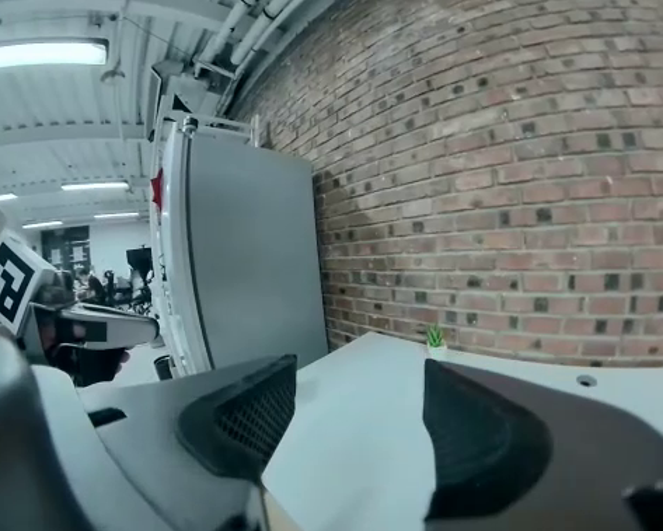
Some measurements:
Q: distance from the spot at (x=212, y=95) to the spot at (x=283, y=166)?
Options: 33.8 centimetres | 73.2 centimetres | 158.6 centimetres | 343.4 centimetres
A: 158.6 centimetres
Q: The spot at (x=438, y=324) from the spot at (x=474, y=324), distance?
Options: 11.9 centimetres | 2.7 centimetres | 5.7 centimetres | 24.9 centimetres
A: 11.9 centimetres
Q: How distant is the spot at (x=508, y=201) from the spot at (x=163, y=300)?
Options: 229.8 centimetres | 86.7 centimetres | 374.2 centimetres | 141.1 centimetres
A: 141.1 centimetres
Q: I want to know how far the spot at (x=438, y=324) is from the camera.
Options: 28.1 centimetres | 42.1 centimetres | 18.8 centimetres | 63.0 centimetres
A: 63.0 centimetres
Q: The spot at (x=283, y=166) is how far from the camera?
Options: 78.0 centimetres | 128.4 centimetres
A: 78.0 centimetres
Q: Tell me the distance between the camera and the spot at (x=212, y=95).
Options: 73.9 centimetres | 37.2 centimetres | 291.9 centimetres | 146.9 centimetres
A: 146.9 centimetres
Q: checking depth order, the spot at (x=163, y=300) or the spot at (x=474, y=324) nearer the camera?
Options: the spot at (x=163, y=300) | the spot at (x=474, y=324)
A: the spot at (x=474, y=324)
